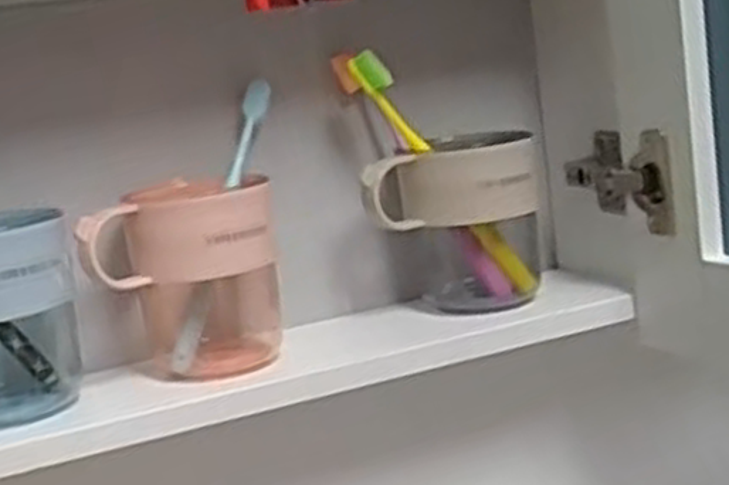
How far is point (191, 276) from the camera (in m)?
0.553
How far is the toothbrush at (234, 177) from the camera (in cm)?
60.3
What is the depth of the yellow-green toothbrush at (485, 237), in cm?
63.1
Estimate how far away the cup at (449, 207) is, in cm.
64.1
